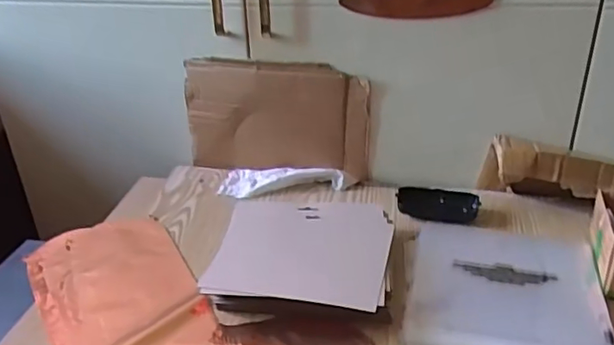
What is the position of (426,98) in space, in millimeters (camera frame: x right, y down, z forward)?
(173, -107, 807)

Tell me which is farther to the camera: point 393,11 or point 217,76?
point 217,76

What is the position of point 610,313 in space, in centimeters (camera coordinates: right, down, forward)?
(32.6, 15.1, 59.9)

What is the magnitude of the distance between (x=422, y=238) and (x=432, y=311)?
5.32 inches

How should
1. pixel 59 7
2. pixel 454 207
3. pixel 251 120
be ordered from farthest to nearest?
pixel 59 7, pixel 251 120, pixel 454 207

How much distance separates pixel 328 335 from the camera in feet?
1.919

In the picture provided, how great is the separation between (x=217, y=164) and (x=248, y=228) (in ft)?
0.797

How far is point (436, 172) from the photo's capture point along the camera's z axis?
2.786ft

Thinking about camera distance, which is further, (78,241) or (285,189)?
(285,189)

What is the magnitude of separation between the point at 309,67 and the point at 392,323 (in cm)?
38.8

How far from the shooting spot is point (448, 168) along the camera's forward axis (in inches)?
33.22

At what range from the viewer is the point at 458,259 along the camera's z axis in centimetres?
68.1

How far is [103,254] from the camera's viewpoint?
0.730 m

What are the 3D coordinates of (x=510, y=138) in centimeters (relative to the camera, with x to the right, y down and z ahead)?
(29.2, -4.9, 80.1)

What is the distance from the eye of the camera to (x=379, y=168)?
864 millimetres

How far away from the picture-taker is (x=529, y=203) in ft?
2.629

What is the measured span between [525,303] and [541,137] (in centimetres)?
29.1

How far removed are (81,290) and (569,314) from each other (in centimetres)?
55.2

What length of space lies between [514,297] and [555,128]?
298 millimetres

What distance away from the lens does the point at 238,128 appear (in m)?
0.867

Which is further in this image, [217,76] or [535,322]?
[217,76]

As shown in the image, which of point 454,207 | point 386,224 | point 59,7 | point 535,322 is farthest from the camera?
point 59,7

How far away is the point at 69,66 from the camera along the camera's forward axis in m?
1.085
